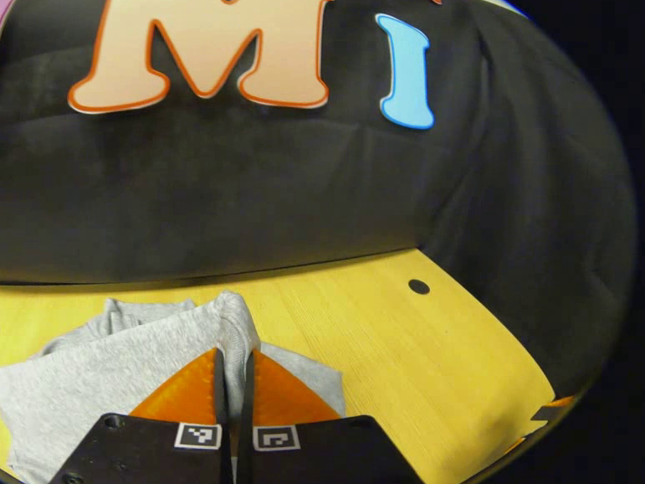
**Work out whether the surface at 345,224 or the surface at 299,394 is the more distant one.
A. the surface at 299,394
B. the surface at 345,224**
B.

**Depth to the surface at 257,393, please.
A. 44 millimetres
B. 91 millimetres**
B.

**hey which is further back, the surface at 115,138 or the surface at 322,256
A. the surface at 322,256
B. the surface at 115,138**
A.

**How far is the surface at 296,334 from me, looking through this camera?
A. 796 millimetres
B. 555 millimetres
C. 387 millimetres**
C.

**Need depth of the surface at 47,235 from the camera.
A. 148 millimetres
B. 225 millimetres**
B.

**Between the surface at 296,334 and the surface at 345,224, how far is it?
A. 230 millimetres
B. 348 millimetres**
A.

